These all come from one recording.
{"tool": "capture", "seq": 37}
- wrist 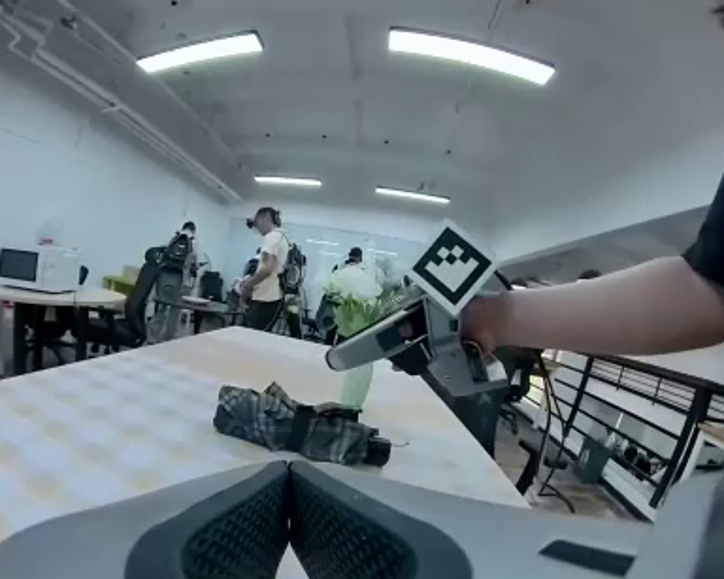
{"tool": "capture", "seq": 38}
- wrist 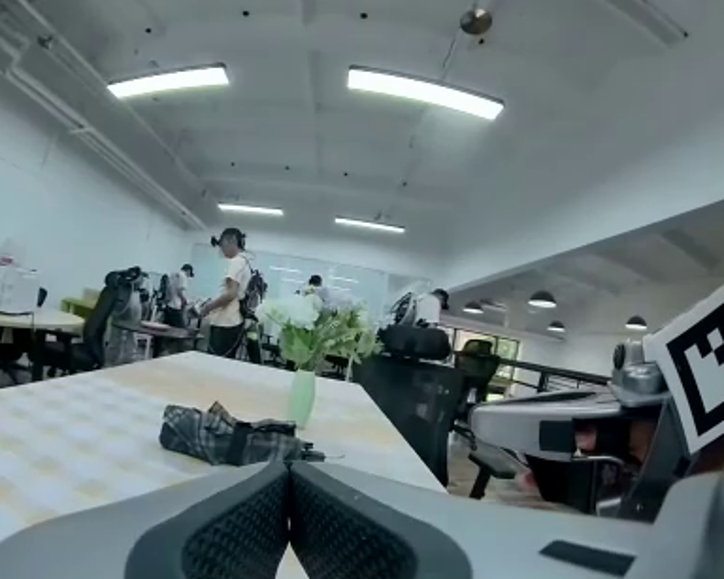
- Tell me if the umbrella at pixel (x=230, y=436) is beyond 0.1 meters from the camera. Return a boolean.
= true
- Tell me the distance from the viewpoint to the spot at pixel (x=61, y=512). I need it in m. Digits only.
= 0.12
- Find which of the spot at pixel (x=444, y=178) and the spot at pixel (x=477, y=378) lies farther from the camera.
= spot at pixel (x=444, y=178)
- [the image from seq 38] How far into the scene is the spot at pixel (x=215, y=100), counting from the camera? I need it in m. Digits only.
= 3.40
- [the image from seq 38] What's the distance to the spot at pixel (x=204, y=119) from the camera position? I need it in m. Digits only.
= 3.78
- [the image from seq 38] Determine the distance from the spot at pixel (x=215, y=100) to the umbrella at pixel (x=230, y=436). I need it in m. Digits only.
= 4.61
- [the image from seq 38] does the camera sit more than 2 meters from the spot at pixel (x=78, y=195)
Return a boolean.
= true
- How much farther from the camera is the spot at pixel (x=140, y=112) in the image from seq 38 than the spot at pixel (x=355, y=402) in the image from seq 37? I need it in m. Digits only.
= 2.69
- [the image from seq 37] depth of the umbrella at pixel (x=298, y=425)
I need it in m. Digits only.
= 0.34
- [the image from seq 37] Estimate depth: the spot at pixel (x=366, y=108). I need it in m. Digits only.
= 4.30
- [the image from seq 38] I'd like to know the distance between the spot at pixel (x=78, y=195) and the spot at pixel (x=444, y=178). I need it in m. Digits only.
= 6.01
